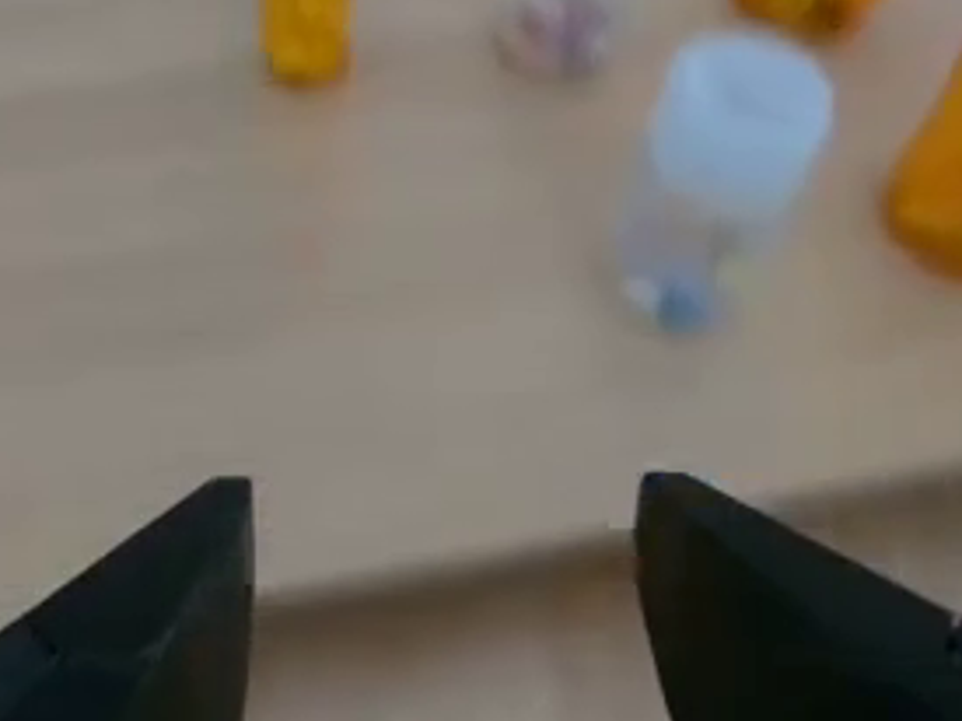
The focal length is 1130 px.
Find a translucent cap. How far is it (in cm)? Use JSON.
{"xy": [743, 110], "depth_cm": 21.0}
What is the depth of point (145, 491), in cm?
23.6
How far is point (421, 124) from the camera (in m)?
0.288
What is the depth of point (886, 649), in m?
0.069
